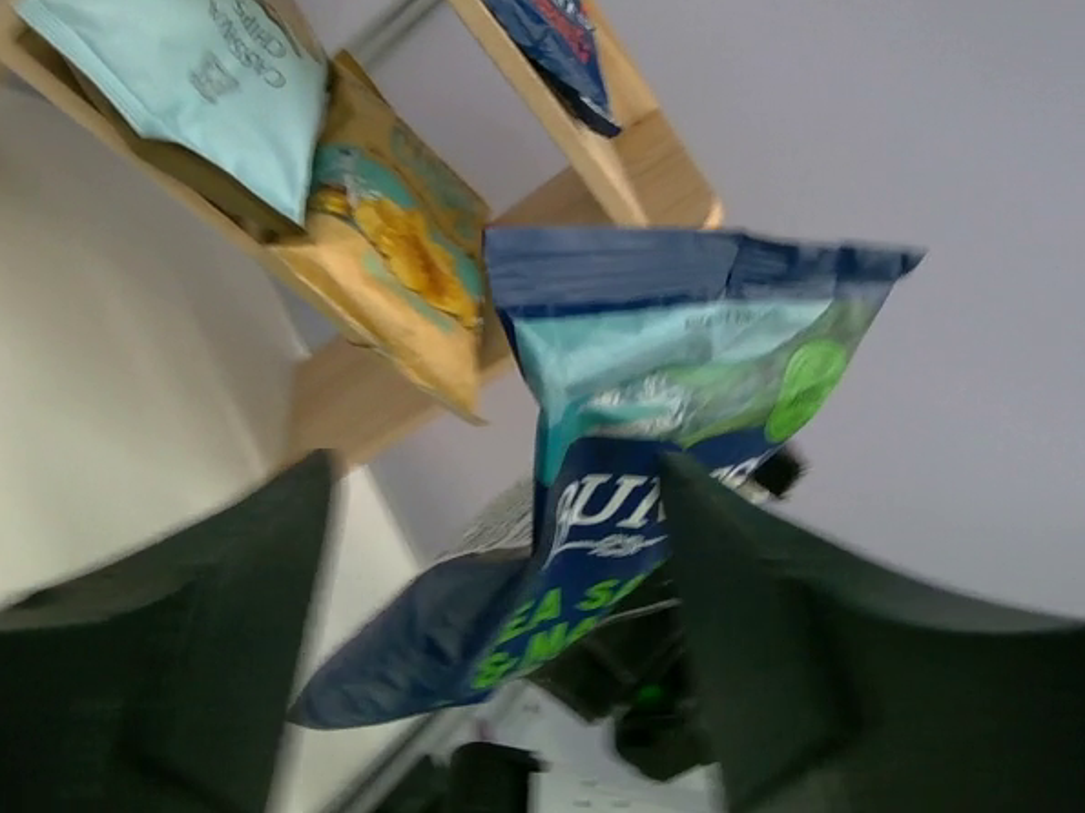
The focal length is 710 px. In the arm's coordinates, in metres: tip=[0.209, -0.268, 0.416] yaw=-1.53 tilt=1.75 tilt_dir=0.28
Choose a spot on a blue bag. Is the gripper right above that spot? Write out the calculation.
Blue bag: at (662, 339)
Going straight down, the gripper lands at: (500, 474)
Gap right in the picture ≈ 0.001 m
Gap up in the picture ≈ 0.015 m
Picture right, in the arm's axes = (cos(yaw), sin(yaw)) = (cos(-1.53), sin(-1.53)) = (0.041, -0.999)
Picture up, in the arm's axes = (-sin(yaw), cos(yaw)) = (0.999, 0.041)
Move = gap right × picture right + gap up × picture up = 0.001 × (0.041, -0.999) + 0.015 × (0.999, 0.041) = (0.015, 0.000) m
Goal = tip + move = (0.209, -0.268) + (0.015, 0.000) = (0.224, -0.268) m
Length of the move = √(0.015² + 0.000²) = 0.015 m
Lined up (within 0.02 m)? 0.015 < 0.02, so yes
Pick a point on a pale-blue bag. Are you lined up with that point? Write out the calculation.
Pale-blue bag: at (188, 37)
Going straight down, the gripper lands at: (500, 474)
Gap right in the picture ≈ -0.147 m
Gap up in the picture ≈ 0.340 m
Picture right, in the arm's axes = (cos(yaw), sin(yaw)) = (cos(-1.53), sin(-1.53)) = (0.041, -0.999)
Picture up, in the arm's axes = (-sin(yaw), cos(yaw)) = (0.999, 0.041)
Move = gap right × picture right + gap up × picture up = -0.147 × (0.041, -0.999) + 0.340 × (0.999, 0.041) = (0.334, 0.161) m
Goal = tip + move = (0.209, -0.268) + (0.334, 0.161) = (0.543, -0.107) m
Length of the move = √(0.334² + 0.161²) = 0.371 m
Lined up (within 0.02 m)? 0.371 ≥ 0.02, so no
